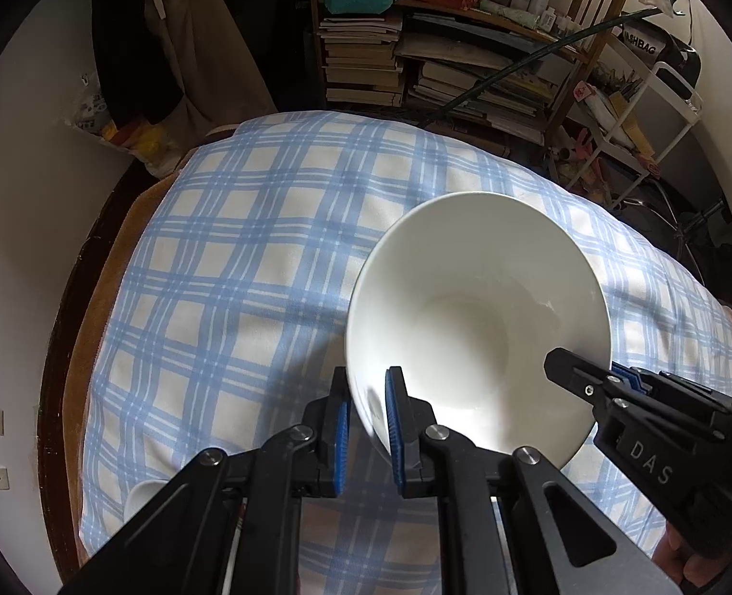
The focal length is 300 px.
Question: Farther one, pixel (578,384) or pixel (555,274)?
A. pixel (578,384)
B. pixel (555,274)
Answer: B.

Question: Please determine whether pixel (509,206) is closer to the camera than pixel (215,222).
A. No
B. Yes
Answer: B.

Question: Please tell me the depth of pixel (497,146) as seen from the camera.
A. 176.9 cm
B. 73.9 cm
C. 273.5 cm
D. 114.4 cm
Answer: B.

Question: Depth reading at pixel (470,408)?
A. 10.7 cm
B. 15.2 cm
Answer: B.

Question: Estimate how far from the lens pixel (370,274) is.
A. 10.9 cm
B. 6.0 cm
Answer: A.

